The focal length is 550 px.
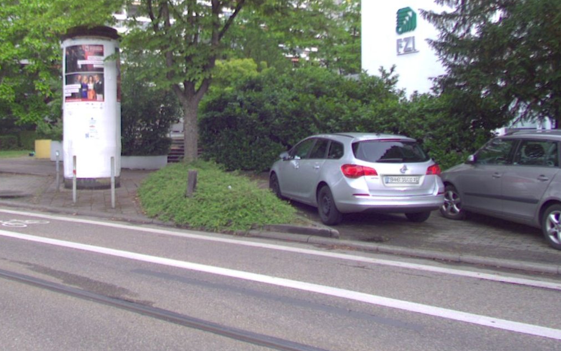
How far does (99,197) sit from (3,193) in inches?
141

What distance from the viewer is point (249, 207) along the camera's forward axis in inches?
362

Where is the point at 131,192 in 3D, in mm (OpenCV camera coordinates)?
(-3779, 451, 13688)

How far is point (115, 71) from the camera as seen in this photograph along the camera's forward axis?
14.0m

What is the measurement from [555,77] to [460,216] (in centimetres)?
434

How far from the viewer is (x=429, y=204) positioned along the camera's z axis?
8865 millimetres

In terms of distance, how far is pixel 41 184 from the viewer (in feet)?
55.4

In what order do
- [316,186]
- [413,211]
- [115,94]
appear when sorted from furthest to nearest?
[115,94]
[316,186]
[413,211]

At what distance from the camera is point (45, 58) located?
33243mm

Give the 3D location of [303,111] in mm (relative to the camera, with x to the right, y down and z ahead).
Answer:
(623, -1813, 16328)

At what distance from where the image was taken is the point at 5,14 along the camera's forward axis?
103 feet

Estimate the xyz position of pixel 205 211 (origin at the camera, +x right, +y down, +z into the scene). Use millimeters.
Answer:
(-1292, 596, 9436)

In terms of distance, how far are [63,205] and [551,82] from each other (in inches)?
425

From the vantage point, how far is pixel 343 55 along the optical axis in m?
42.4

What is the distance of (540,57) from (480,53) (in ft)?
3.76

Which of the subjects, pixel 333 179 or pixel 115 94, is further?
pixel 115 94

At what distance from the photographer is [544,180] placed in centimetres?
814

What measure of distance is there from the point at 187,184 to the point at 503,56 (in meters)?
7.41

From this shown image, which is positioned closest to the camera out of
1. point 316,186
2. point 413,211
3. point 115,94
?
point 413,211

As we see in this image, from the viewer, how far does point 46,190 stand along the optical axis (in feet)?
46.5

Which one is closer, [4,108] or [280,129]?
[280,129]

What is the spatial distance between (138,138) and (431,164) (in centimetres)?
1321
